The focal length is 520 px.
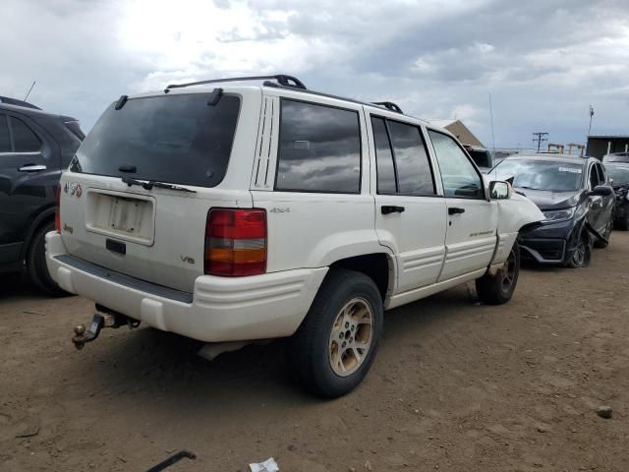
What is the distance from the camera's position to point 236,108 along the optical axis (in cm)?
268

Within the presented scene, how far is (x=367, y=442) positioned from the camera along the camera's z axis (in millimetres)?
2840

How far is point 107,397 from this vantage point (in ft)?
10.4

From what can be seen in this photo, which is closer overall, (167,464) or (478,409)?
(167,464)

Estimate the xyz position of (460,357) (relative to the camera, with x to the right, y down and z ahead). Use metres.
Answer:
(1.15, 0.96, 4.10)

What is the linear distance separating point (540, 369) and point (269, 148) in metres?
2.72

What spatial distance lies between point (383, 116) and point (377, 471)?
2.25 m

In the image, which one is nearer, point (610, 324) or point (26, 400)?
point (26, 400)

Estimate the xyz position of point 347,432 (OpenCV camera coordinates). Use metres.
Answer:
(0.18, 1.10, 2.92)

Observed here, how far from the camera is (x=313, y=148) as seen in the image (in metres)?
2.98

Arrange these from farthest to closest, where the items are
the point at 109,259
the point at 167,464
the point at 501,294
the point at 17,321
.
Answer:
1. the point at 501,294
2. the point at 17,321
3. the point at 109,259
4. the point at 167,464

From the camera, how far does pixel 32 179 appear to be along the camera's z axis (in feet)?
16.0

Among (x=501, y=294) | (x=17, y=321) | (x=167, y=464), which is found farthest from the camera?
(x=501, y=294)

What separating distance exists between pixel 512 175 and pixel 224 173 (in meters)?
7.08

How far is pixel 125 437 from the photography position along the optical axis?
2770 millimetres

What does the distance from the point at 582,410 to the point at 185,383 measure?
8.35ft

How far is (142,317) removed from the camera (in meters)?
2.70

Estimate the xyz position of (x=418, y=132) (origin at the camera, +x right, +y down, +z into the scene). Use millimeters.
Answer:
(797, -797, 4004)

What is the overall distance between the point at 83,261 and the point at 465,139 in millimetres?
27640

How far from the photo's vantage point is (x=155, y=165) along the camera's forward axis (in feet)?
9.30

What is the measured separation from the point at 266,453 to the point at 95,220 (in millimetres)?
1657

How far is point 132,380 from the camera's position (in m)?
3.41
